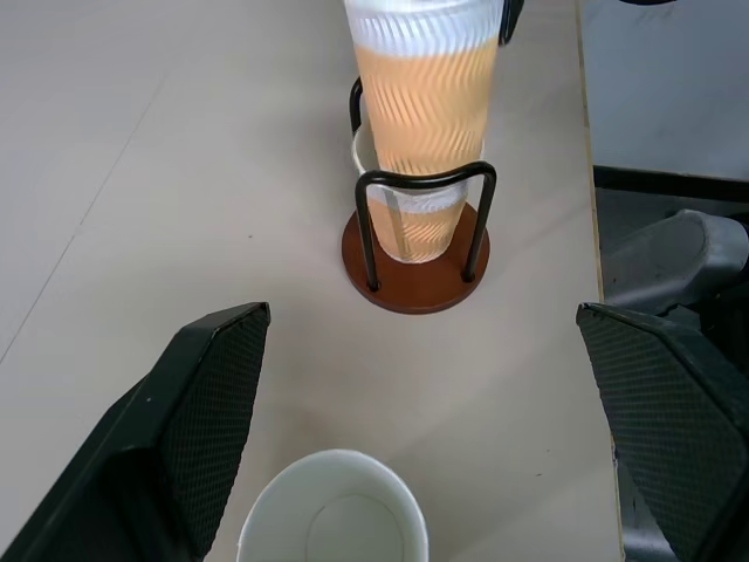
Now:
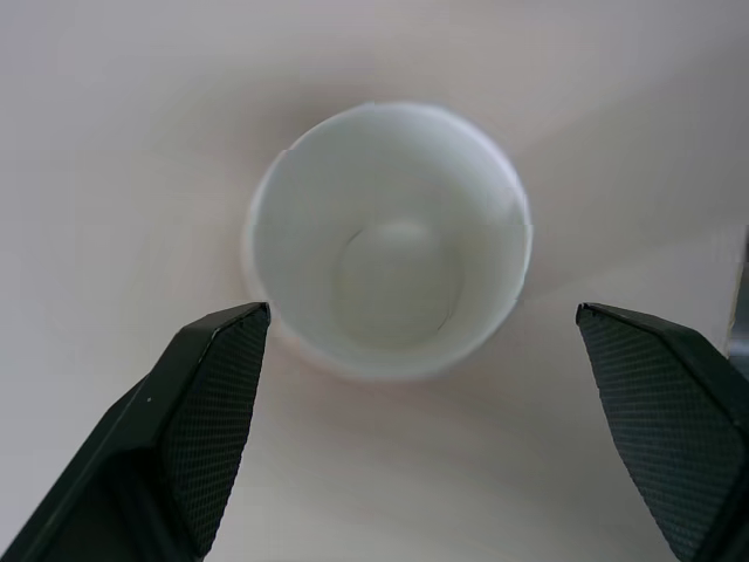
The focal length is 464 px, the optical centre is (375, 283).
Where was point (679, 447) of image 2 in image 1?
on the gripper
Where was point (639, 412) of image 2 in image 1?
on the gripper
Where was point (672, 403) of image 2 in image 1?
on the gripper
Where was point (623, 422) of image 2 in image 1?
on the gripper
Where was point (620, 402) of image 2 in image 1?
on the gripper
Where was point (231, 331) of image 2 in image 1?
on the gripper
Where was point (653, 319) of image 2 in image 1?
on the gripper
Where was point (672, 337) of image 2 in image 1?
on the gripper
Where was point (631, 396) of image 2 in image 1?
on the gripper
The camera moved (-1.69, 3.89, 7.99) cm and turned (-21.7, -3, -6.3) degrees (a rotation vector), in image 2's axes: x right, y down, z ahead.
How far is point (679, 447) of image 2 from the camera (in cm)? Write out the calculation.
Same point in image 1: it moves with the camera, so can't triangulate
Estimated depth ~ 7.0 cm
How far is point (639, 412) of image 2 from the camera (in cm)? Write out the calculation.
Same point in image 1: it moves with the camera, so can't triangulate
Estimated depth ~ 8.1 cm
